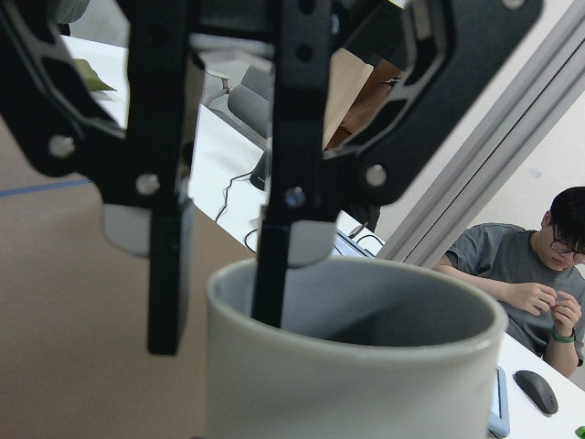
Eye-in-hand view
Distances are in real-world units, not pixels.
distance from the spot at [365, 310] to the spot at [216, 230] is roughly 50.3 cm
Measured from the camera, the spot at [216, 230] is 64.6 cm away.
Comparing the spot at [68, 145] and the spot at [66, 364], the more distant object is the spot at [66, 364].
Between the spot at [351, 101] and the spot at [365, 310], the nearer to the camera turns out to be the spot at [365, 310].
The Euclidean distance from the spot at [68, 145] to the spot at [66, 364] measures 32.7 cm.
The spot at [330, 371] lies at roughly 9.2 cm from the camera.
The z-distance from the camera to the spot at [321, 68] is 9.5 cm.
